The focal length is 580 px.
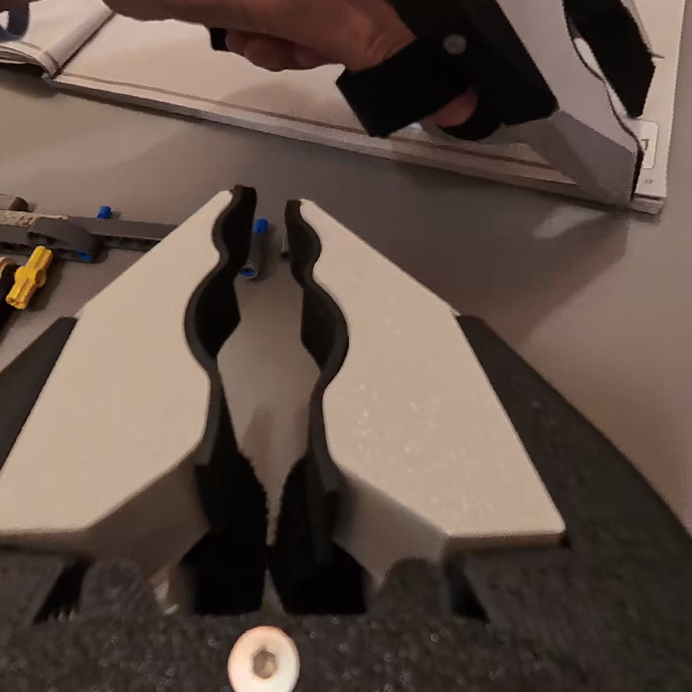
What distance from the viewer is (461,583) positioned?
0.07 metres

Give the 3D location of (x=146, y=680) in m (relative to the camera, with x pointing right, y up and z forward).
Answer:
(-0.017, -0.027, 0.051)

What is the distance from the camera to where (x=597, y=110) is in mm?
171

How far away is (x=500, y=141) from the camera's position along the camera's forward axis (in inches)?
8.03

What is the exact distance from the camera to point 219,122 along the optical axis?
0.789 feet

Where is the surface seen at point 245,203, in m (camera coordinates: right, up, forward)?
(-0.023, 0.033, 0.125)

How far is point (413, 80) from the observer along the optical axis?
16.2 cm

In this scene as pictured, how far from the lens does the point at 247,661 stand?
55mm

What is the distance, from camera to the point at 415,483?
0.07 meters

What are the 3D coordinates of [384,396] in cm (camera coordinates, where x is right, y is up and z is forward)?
(0.4, -0.6, 8.4)

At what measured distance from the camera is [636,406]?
0.18m

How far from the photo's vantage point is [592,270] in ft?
0.67
